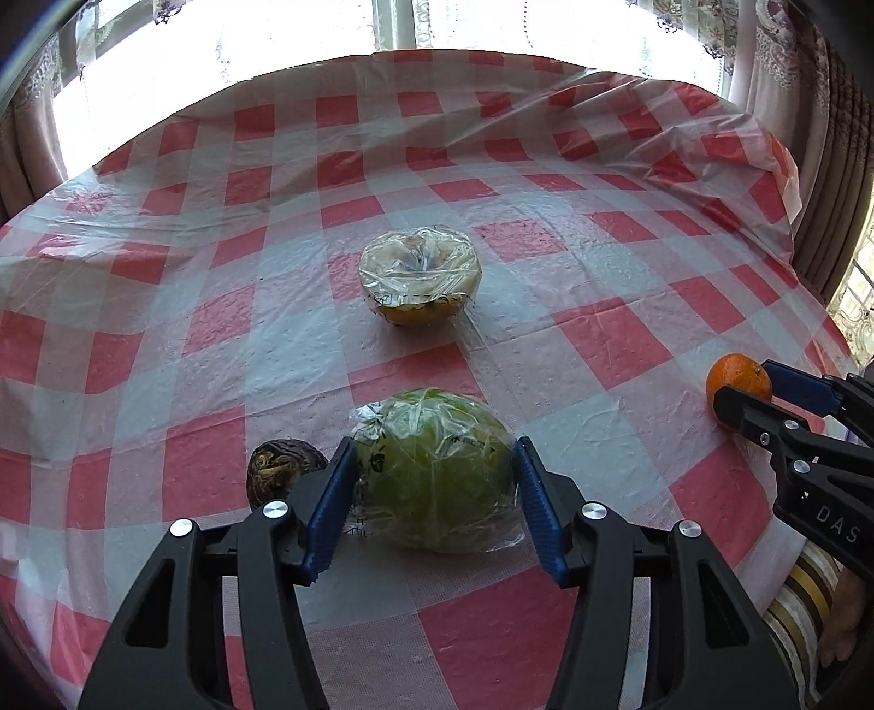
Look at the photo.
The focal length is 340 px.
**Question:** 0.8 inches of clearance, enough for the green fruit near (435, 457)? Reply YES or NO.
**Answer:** NO

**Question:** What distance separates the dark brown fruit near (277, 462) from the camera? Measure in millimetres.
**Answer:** I'd say 108 millimetres.

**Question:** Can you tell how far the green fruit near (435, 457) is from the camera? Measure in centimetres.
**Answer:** That's 9.5 centimetres.

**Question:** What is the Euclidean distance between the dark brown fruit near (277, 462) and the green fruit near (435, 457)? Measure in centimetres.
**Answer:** My estimate is 5.9 centimetres.

